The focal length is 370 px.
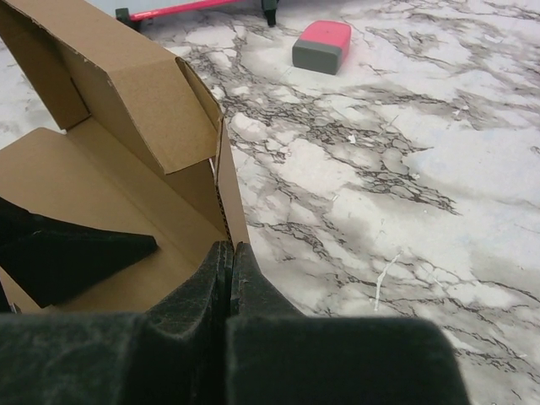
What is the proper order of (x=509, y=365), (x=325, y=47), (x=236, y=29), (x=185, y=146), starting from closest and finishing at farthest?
(x=185, y=146), (x=509, y=365), (x=325, y=47), (x=236, y=29)

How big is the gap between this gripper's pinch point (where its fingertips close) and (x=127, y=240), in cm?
10.0

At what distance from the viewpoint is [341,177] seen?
267mm

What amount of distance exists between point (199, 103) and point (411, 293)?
164mm

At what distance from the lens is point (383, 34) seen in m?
0.361

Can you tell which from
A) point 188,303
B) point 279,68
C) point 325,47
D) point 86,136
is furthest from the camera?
point 279,68

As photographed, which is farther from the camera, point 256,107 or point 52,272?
point 256,107

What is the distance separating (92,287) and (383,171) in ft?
0.696

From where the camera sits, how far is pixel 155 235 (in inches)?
9.57

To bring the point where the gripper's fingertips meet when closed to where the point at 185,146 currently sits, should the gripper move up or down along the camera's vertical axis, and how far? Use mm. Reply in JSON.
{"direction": "up", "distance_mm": 39}

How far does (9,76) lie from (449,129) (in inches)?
17.09

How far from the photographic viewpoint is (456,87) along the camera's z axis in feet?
1.020

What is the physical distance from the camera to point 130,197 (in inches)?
10.27

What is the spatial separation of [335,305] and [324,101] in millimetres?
175

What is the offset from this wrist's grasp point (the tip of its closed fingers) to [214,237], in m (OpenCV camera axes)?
(-0.022, 0.003, 0.088)

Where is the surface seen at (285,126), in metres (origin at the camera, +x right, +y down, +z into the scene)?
(0.012, -0.061, 0.300)

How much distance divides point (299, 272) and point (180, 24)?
0.319 m

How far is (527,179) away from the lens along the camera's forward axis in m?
0.255

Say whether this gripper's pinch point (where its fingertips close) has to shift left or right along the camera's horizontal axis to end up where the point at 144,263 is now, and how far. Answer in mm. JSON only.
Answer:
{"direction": "left", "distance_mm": 67}

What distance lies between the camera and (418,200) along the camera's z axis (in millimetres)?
252

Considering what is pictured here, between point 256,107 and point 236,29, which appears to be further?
point 236,29

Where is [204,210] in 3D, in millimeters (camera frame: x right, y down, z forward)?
(-43, 5, 238)

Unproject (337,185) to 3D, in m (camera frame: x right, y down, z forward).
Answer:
(0.048, -0.012, 0.264)

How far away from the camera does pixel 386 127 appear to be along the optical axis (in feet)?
0.958

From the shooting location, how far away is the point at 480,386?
188mm

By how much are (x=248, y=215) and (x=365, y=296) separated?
92 mm

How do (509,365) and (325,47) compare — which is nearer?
(509,365)
